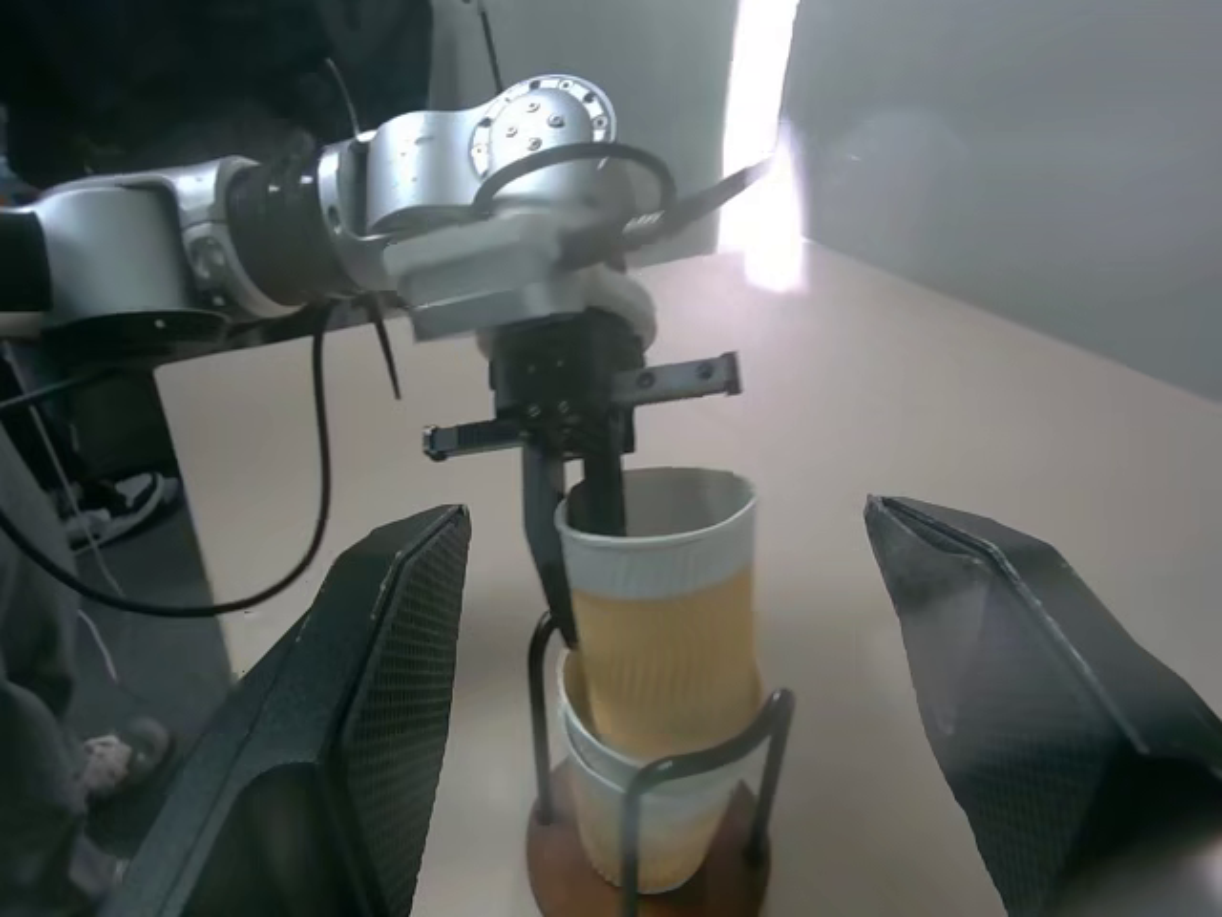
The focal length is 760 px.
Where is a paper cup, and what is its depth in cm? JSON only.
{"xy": [663, 612], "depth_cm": 22.2}
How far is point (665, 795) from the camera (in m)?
0.239
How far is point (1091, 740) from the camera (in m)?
0.061
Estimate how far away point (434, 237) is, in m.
0.235
